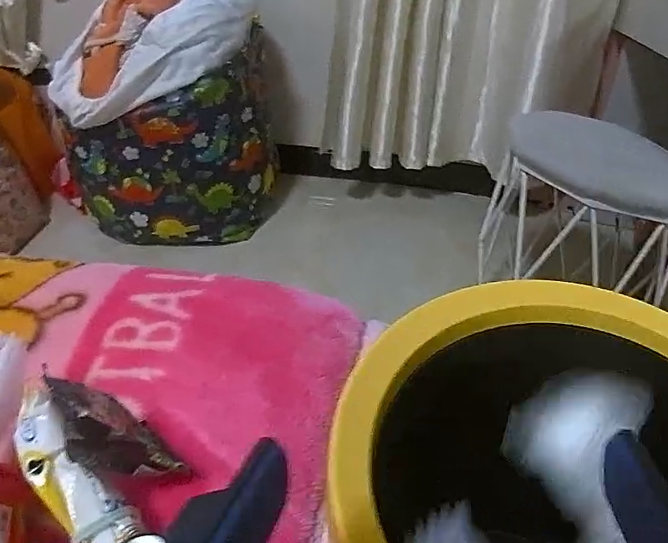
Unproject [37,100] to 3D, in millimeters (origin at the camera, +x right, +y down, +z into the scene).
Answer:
(-965, -546, 1378)

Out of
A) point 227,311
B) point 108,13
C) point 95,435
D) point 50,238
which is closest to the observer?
point 95,435

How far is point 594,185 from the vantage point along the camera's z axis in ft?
2.173

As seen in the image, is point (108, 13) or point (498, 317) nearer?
point (498, 317)

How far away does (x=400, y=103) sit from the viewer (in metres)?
1.253

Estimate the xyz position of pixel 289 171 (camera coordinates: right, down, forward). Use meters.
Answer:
(-0.139, -0.301, 1.537)

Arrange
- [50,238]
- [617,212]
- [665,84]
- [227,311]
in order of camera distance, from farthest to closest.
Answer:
[50,238] > [665,84] > [617,212] > [227,311]

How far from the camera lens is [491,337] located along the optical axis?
0.958 ft

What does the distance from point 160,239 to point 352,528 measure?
3.744 feet

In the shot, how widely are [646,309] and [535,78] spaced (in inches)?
39.80

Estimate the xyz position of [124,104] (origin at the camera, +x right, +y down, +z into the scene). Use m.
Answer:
(-0.443, -0.344, 0.963)

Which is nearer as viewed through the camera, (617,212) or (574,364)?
(574,364)

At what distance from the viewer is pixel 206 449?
0.237 metres

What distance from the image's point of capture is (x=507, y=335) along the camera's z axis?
296 mm

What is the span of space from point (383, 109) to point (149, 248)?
672 mm

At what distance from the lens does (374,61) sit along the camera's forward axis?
118.2 centimetres

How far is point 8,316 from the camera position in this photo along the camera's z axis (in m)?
0.296

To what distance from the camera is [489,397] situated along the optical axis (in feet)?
0.973

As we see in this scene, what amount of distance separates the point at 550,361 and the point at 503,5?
42.75 inches

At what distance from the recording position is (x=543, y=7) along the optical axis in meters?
1.024

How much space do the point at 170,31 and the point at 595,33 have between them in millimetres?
977

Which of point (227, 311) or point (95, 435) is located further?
point (227, 311)

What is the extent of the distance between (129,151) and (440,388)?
985 millimetres
